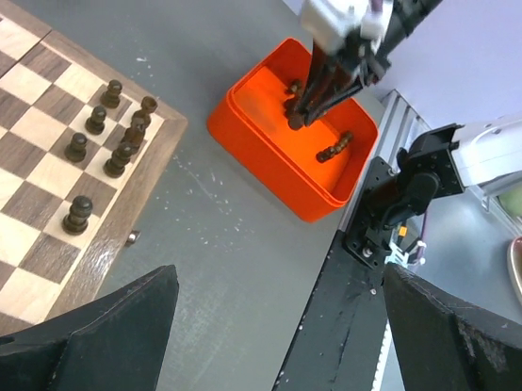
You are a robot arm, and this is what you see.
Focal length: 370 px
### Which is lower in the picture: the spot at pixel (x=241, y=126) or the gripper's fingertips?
The gripper's fingertips.

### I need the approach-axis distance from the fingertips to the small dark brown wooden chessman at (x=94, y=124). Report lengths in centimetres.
18.5 centimetres.

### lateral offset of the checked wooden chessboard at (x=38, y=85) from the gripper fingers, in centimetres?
Left 20.4 centimetres.

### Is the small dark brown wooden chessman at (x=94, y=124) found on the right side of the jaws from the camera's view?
No.

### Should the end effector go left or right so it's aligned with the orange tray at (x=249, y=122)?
Left.

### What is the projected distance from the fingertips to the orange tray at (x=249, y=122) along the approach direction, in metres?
0.255 metres.

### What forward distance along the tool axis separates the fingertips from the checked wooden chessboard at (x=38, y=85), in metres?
0.206 metres.

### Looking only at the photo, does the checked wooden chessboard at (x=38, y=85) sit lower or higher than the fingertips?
Higher.

